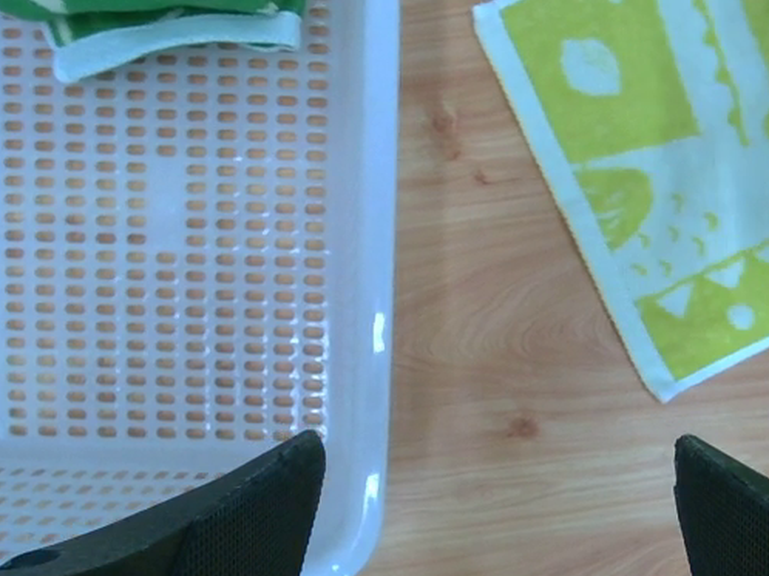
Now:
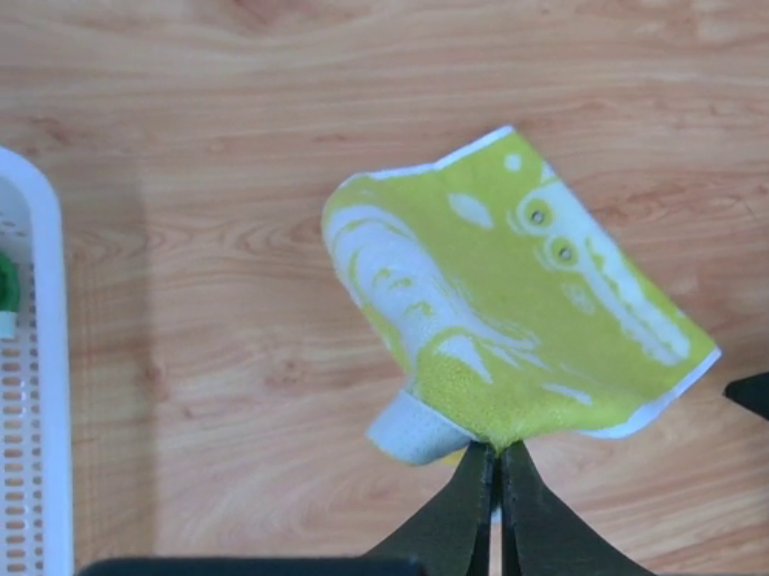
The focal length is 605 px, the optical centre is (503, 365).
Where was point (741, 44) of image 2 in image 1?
out of view
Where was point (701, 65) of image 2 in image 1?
out of view
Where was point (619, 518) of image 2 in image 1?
out of view
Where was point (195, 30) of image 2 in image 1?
out of view
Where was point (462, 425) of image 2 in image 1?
moved
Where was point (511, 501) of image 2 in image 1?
on the gripper
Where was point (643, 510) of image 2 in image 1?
out of view
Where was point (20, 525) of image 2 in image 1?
[289, 299]
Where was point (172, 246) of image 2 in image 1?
out of view
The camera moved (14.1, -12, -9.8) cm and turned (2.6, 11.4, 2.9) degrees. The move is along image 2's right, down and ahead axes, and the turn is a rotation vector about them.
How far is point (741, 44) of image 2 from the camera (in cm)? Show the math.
Match in image 1: out of view, so can't triangulate
Estimated depth ≈ 53.2 cm
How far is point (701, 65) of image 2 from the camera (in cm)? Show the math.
Match in image 1: out of view, so can't triangulate
Estimated depth ≈ 52.3 cm
